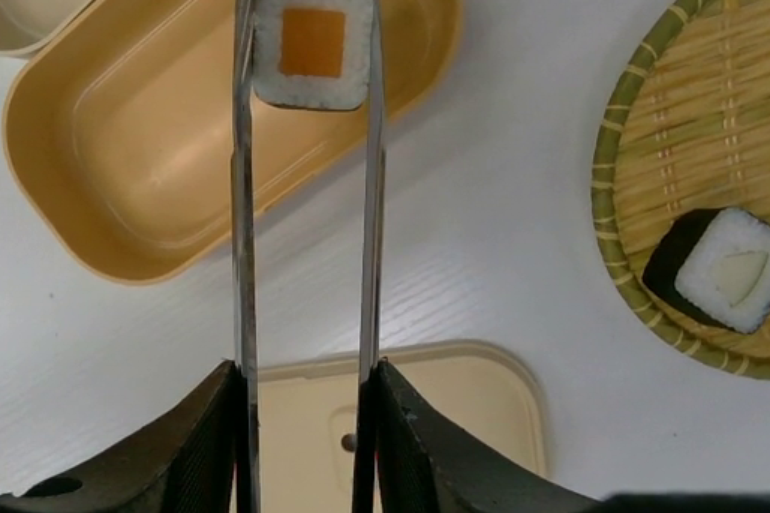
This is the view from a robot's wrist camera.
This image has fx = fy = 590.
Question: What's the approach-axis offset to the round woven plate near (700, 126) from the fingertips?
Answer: ~12.1 cm

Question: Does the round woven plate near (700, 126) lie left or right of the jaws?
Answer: right

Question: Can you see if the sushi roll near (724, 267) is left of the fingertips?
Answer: no

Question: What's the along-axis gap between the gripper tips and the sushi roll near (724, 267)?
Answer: ~7.0 cm

